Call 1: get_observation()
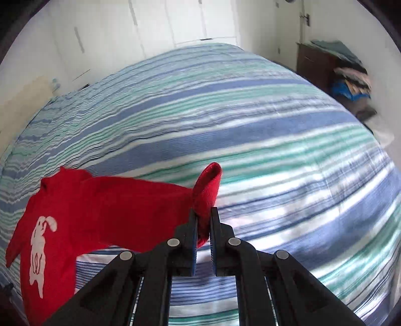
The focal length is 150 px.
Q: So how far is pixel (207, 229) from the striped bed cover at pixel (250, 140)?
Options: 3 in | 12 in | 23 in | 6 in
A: 6 in
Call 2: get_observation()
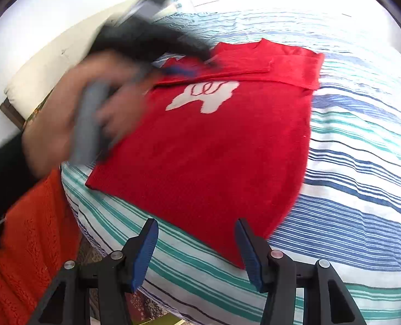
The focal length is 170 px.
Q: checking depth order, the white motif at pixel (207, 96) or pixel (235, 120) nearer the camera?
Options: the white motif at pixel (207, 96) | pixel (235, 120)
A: pixel (235, 120)
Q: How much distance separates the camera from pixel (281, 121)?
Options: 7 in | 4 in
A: 7 in
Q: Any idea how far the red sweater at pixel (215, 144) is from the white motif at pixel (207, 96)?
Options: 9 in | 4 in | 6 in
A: 4 in
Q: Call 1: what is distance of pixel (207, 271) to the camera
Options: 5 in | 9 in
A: 5 in
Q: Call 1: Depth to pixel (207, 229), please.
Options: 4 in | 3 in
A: 4 in
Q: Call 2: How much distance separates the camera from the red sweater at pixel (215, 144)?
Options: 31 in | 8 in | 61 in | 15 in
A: 8 in
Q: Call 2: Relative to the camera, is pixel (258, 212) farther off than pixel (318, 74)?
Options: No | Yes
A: No
